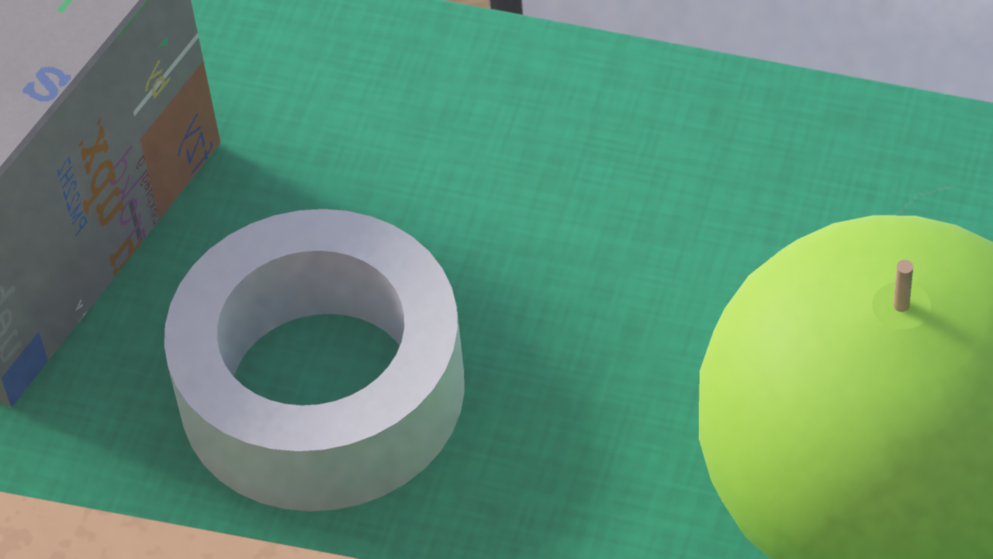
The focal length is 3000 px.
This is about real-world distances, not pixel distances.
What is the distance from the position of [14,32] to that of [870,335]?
156 mm

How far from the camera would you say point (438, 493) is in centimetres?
51.0

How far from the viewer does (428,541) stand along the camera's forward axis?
0.505 meters

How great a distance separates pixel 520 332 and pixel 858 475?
93 mm

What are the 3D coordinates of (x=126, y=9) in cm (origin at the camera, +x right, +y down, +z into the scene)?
(-6.3, -4.6, 50.8)

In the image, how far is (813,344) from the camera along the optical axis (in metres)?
0.458

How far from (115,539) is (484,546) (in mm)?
199

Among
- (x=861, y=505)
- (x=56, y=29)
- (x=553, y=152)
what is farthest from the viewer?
(x=553, y=152)

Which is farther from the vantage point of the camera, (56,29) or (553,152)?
(553,152)

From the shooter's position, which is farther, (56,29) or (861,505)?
(56,29)

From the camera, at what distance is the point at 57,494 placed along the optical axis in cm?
51.4

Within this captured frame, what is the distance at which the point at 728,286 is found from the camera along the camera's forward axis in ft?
1.745

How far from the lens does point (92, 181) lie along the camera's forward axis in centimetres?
51.8

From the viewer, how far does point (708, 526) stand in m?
0.503

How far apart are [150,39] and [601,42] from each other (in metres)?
0.094

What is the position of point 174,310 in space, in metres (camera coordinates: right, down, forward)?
(-0.055, 0.005, 0.512)

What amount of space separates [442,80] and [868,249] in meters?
0.123

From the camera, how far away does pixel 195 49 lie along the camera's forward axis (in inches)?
20.97

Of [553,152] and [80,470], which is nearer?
[80,470]

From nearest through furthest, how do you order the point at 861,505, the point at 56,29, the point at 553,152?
the point at 861,505, the point at 56,29, the point at 553,152

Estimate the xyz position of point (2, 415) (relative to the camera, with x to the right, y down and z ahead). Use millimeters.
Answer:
(-86, 24, 524)

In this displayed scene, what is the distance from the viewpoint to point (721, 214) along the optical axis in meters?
0.541
